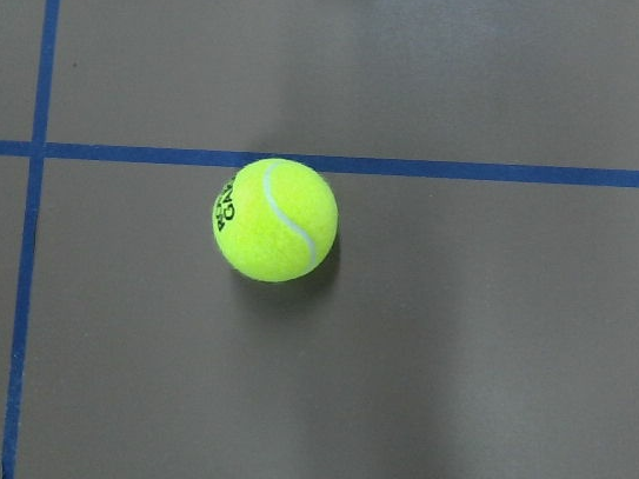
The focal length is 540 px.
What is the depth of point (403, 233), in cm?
33.2
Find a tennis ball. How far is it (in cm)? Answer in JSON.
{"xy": [275, 211], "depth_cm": 27.4}
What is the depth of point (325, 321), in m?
0.333
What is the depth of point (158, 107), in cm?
35.1
